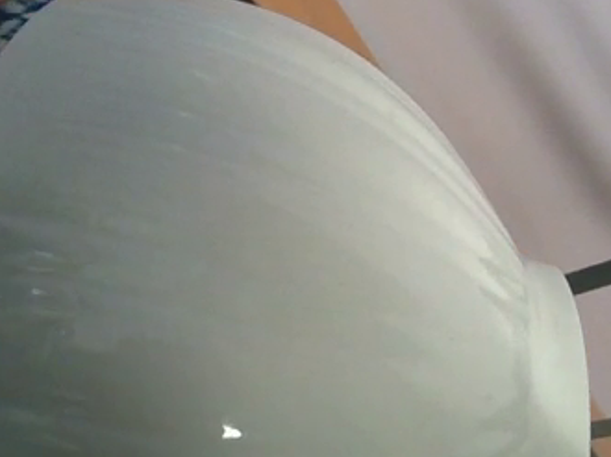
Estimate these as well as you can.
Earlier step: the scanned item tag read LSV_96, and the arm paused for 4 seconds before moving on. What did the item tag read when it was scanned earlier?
The item tag read LSV_96.
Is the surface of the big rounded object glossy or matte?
Glossy
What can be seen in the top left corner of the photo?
There is a small part of something with a dark blue and white pattern.
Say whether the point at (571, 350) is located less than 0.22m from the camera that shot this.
Yes
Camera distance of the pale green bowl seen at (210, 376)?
0.064m
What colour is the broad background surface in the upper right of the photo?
It is a pale pinkish grey.
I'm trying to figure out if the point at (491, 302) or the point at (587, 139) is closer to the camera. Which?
The point at (491, 302)
